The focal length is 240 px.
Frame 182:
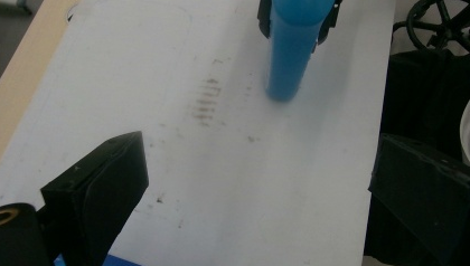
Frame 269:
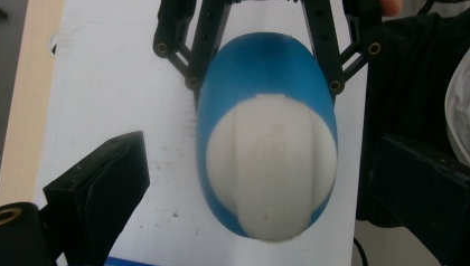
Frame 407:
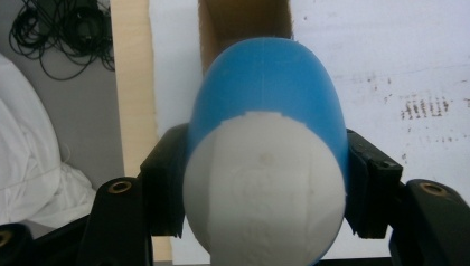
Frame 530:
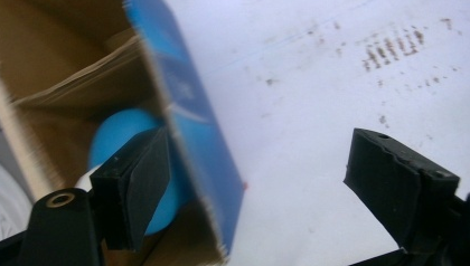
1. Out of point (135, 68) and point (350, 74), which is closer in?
point (135, 68)
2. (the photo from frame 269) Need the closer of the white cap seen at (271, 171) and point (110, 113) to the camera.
white cap seen at (271, 171)
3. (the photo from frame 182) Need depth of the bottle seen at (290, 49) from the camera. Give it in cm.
22.6
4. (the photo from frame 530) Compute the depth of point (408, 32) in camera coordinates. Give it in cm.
28.4
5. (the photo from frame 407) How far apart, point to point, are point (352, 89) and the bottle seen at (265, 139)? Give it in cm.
39.5
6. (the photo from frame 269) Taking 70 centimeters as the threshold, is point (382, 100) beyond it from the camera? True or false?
false
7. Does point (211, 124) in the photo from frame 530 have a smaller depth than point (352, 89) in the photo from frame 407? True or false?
true
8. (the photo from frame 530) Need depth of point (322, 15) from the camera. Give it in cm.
29.1
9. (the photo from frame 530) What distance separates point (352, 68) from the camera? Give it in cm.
29.3
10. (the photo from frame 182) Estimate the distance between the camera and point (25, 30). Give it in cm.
124.8
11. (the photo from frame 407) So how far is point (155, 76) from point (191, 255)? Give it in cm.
33.4
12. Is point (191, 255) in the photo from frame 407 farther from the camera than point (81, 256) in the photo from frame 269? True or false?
true
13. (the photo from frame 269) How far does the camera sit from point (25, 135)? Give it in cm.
41.8
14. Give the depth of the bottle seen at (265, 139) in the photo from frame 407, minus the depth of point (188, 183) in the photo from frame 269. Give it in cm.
-30.3
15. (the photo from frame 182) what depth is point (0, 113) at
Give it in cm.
37.6
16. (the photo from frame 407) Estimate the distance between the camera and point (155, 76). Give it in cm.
45.2
